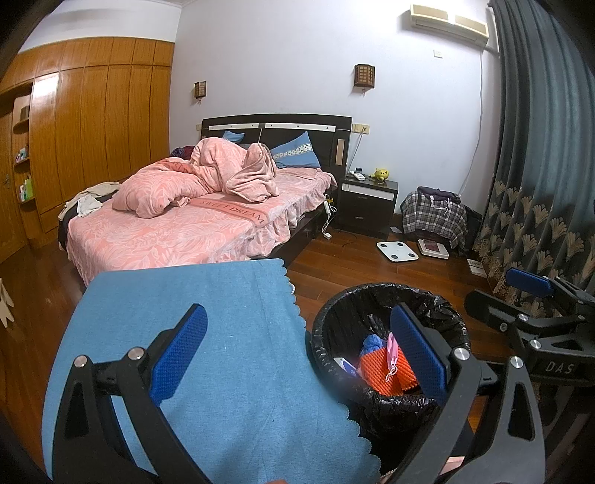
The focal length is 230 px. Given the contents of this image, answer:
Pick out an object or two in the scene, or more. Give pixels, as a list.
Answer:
- curtain [539, 168]
- blue-covered table [208, 335]

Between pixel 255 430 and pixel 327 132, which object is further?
pixel 327 132

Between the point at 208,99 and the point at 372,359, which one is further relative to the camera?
the point at 208,99

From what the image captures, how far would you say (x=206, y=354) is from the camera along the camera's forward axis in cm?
35.8

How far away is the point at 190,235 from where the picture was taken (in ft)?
2.833

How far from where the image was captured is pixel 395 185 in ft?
6.091

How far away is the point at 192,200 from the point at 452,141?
223.8 cm

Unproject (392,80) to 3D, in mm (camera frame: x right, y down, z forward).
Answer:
(891, -1574, 1634)

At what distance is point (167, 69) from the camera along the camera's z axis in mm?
2327

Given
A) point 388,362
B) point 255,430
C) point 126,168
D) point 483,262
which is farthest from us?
point 126,168

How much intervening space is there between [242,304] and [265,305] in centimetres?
5.2

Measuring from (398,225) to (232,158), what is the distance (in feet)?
5.378

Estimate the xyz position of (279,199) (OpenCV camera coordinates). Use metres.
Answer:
(-0.118, -0.274, 1.360)

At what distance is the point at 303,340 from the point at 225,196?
111.0 centimetres

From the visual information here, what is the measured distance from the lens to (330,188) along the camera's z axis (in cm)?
203.3

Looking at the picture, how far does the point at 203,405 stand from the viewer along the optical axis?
26.7 cm

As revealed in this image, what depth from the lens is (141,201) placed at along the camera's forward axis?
3.082 ft

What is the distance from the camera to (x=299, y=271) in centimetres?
148.6
